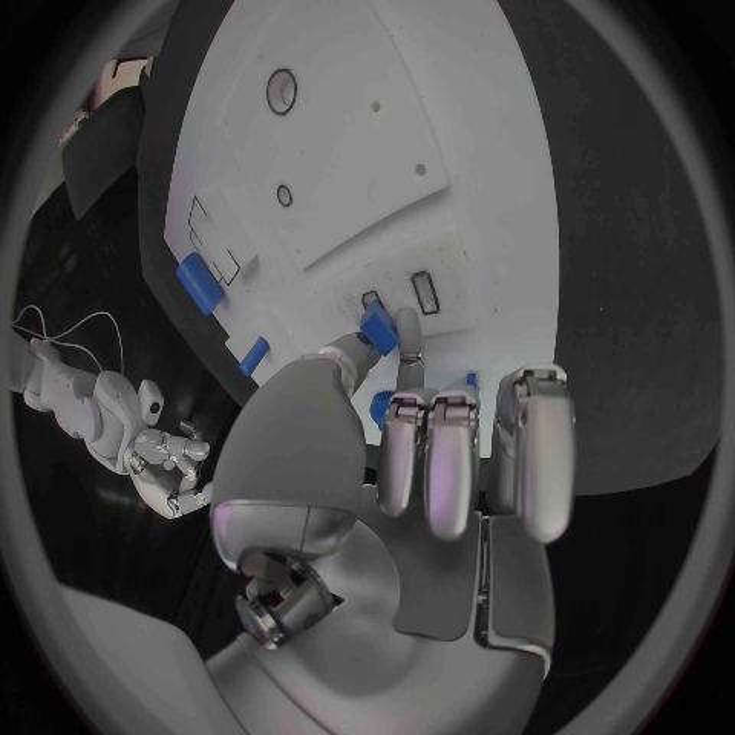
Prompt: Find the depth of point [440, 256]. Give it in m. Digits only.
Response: 0.096

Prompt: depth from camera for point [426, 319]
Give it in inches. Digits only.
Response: 4.8

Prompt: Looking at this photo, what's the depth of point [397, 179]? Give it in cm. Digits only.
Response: 8.0

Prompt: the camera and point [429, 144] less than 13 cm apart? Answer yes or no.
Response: Yes.

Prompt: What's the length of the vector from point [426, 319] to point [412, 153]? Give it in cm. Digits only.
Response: 7.5

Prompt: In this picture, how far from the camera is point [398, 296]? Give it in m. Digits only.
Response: 0.121

